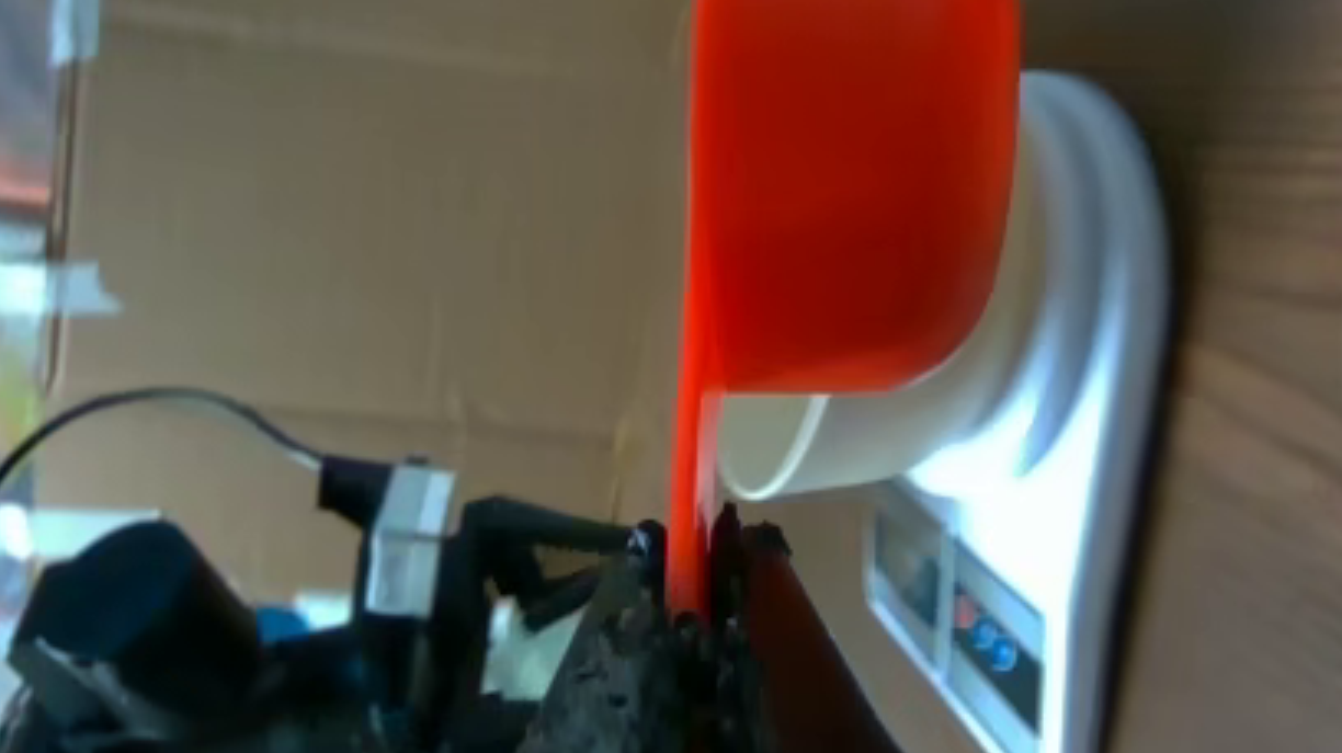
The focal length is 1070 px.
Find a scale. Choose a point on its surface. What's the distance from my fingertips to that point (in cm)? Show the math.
Where the fingertips would meet: at (665, 639), depth ≈ 9.5 cm
Scale: at (1001, 517), depth ≈ 34.1 cm
Ahead = object depth - fingertip depth = 34.1 - 9.5 = 24.6 cm
Right of the fingertips ≈ 10.7 cm
Down from the fingertips ≈ 5.2 cm
Straight-line distance = √(ahead² + right² + down²) = √(24.6² + 10.7² + 5.2²) = 27.3 cm
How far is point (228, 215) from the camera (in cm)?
108.6
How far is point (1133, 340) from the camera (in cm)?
29.6
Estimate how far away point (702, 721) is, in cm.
6.9
